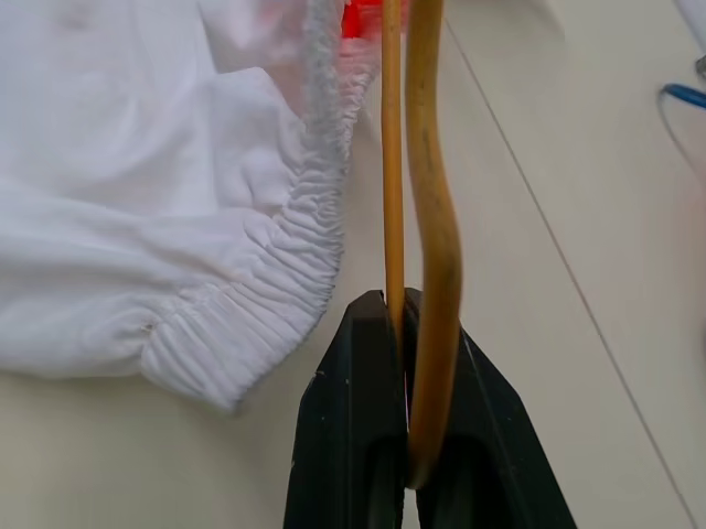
From the look of it, point <198, 473> is 10.7 centimeters from the camera.
From the look of it, point <365, 363> is 6.7 centimeters from the camera.
From the look of it, point <142, 316> is 9.5 centimeters from the camera.
From the look of it, point <175, 265> is 9.6 centimeters from the camera.
From the look of it, point <556, 211> is 24.1 centimeters from the camera.
From the look of it, point <690, 29> is 48.0 centimeters from the camera.
